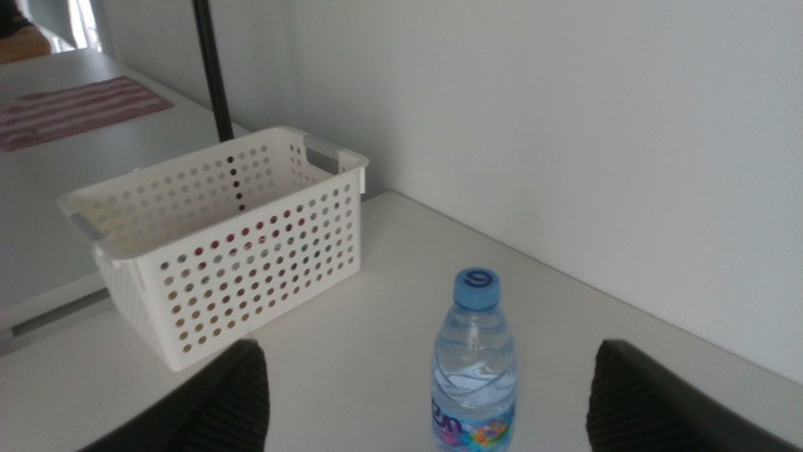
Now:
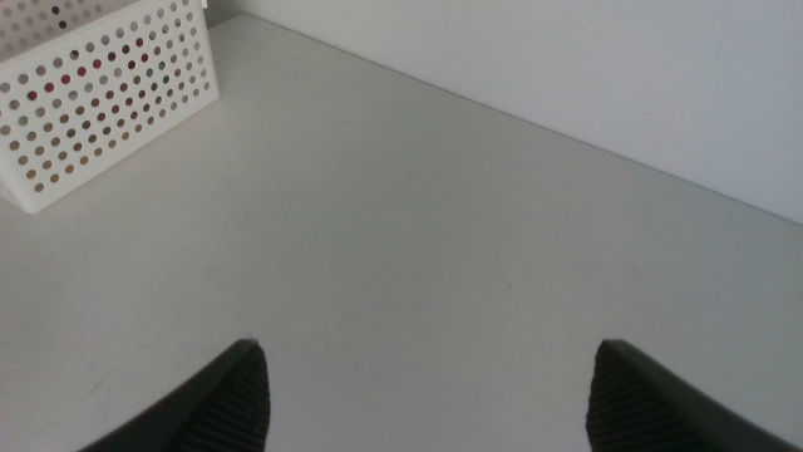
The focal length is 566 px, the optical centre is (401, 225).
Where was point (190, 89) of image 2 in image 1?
[335, 263]
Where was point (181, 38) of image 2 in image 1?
[337, 218]
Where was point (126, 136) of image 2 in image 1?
[272, 303]
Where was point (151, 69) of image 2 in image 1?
[306, 245]
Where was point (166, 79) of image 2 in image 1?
[317, 254]
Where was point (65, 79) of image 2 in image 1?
[233, 252]
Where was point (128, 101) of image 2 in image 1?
[281, 272]
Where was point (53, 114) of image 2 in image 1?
[215, 282]
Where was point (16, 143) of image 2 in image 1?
[179, 307]
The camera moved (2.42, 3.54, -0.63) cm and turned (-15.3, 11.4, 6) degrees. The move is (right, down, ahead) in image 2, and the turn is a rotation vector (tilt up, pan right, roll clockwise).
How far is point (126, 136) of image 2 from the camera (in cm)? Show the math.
Match in image 1: (272, 303)
Lens distortion: small
Without the rotation = (272, 303) rotated by (15.3, -11.4, -6) degrees = (148, 171)
Parallax in y = 171 − 136 = 35 px
Pixels from centre = 171 − 225 = -54 px
Depth = (focal length × move down − pixels from centre × move ahead) / parallax = (566 × 3.54 − (-54) × (-0.63)) / 35 = (2003.64 − 34.02) / 35 = 1969.62 / 35 = 56.3 cm
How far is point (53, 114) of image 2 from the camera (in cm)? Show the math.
Match in image 1: (215, 282)
Lens distortion: small
Without the rotation = (215, 282) rotated by (15.3, -11.4, -6) degrees = (78, 155)
Parallax in y = 155 − 114 = 41 px
Pixels from centre = 155 − 225 = -70 px
Depth = (focal length × move down − pixels from centre × move ahead) / parallax = (566 × 3.54 − (-70) × (-0.63)) / 41 = (2003.64 − 44.1) / 41 = 1959.54 / 41 = 47.8 cm
